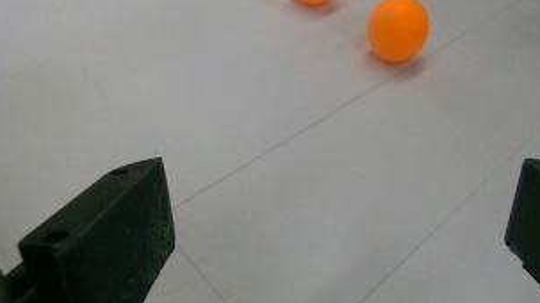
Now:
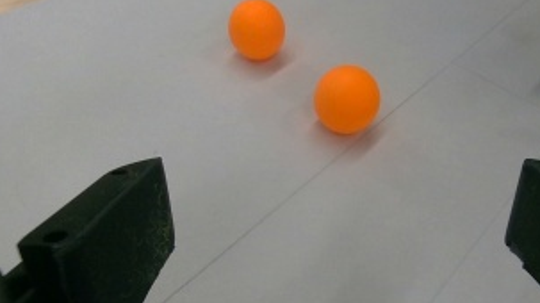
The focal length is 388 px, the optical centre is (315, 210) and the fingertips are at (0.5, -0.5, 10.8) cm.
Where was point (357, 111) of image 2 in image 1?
[408, 38]
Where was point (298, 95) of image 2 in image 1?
[349, 34]
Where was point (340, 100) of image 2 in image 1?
[393, 26]
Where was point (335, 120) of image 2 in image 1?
[387, 47]
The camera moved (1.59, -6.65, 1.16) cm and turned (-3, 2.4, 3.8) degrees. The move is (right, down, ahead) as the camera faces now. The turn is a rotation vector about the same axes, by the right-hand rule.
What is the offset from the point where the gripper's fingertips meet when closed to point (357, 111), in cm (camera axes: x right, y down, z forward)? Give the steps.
In image 1: (408, 38)
Lens distortion: small
Corrected for the turn = (408, 38) rotated by (3, -2.4, -3.8) degrees = (381, 9)
Shift in y = 9 − 111 = -102 px
Pixels from centre = 9 − 210 = -201 px
Depth = (focal length × move down − pixels from centre × move ahead) ÷ shift = (388 × (-6.65) − (-201) × 1.16) ÷ (-102) = (-2580.2 − (-233.16)) ÷ (-102) = -2347.04 ÷ (-102) = 23.0 cm
Right of the camera = (x − centre x) × depth ÷ focal length = (357 − 315) × 23.0 ÷ 388 = 2.5 cm
Down from the camera = (y − centre y) × depth ÷ focal length = (111 − 210) × 23.0 ÷ 388 = -5.9 cm
Offset = (right, down, depth) − fingertips = (2.5, -5.9, 23.0) − (0.5, -0.5, 10.8) = (2.0, -5.4, 12.2) cm
Would the fingertips close on that exact spot? no
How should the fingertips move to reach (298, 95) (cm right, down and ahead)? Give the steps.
In image 1: (349, 34)
Lens distortion: small
Corrected for the turn = (349, 34) rotated by (3, -2.4, -3.8) degrees = (321, 8)
Shift in y = 8 − 95 = -87 px
Pixels from centre = 8 − 210 = -202 px
Depth = (focal length × move down − pixels from centre × move ahead) ÷ shift = (388 × (-6.65) − (-202) × 1.16) ÷ (-87) = (-2580.2 − (-234.32)) ÷ (-87) = -2345.88 ÷ (-87) = 27.0 cm
Right of the camera = (x − centre x) × depth ÷ focal length = (298 − 315) × 27.0 ÷ 388 = -1.2 cm
Down from the camera = (y − centre y) × depth ÷ focal length = (95 − 210) × 27.0 ÷ 388 = -8.0 cm
Offset = (right, down, depth) − fingertips = (-1.2, -8.0, 27.0) − (0.5, -0.5, 10.8) = (-1.7, -7.5, 16.2) cm
Would the fingertips close on that exact spot? no
